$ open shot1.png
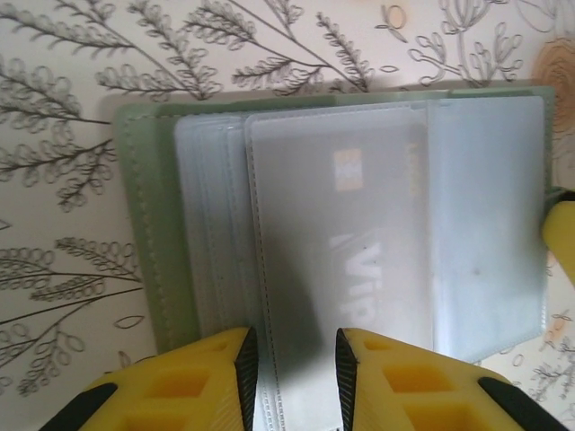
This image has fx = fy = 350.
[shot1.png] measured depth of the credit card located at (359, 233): 0.103m
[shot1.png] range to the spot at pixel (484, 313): 0.133m
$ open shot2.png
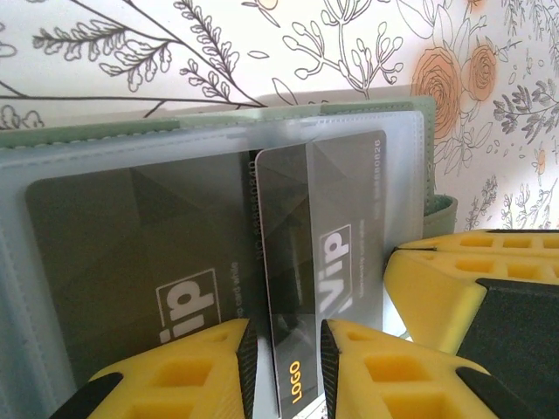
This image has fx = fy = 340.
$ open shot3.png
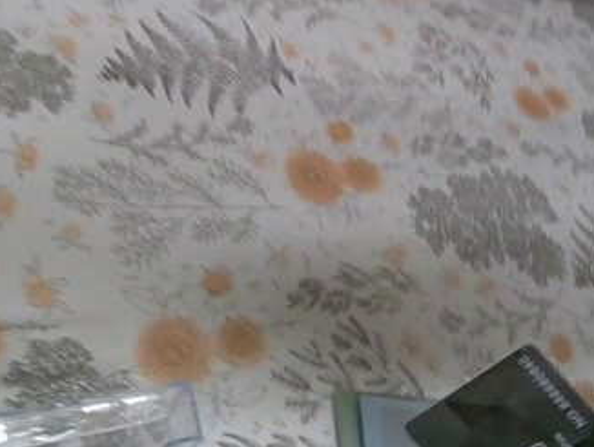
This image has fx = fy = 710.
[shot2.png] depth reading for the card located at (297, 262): 0.097m
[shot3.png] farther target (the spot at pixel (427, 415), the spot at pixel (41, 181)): the spot at pixel (41, 181)
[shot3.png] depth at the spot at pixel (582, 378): 0.524m
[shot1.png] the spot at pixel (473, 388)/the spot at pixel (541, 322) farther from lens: the spot at pixel (541, 322)
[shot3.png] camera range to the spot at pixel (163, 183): 0.443m
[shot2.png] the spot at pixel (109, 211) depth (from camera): 0.066m
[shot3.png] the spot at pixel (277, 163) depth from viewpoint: 0.496m
